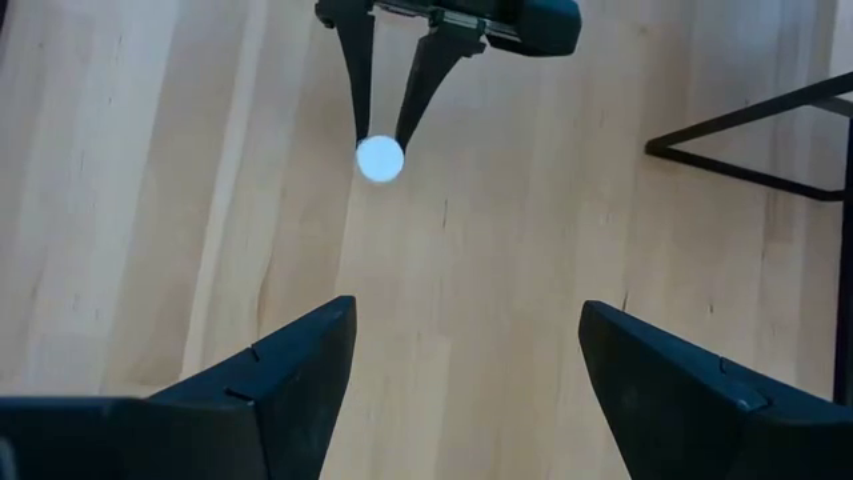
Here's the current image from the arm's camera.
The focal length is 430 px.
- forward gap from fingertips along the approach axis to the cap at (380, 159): 16cm
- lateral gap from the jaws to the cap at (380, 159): left: 4cm
